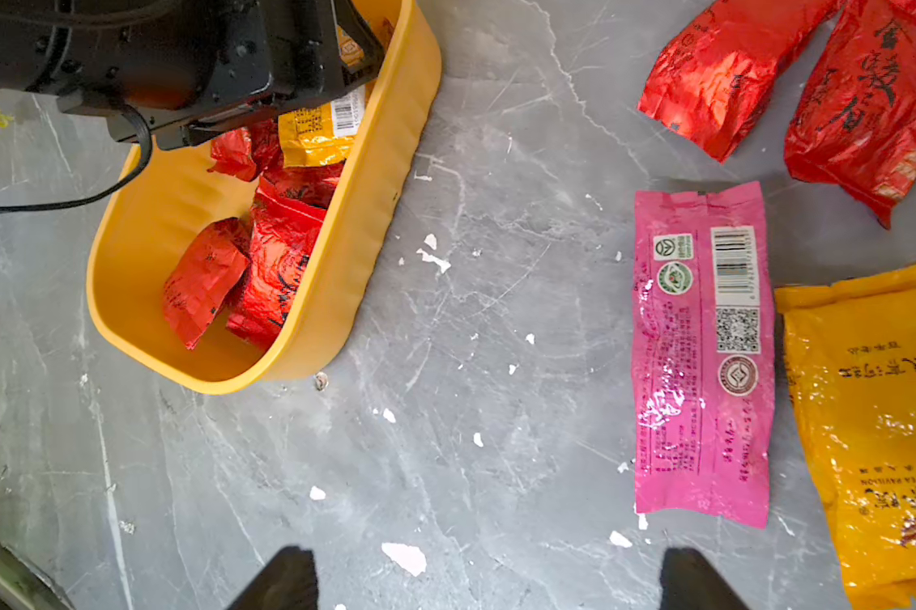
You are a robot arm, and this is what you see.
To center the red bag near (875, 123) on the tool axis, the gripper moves 15.9 centimeters to the right and 3.8 centimeters up.
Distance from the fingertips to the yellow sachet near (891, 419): 17.8 centimeters.
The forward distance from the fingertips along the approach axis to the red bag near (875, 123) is 16.1 centimeters.
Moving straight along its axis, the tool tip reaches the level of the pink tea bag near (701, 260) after 14.5 centimeters.
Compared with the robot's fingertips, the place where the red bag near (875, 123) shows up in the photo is higher.
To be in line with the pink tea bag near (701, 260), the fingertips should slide 9.3 centimeters to the right.
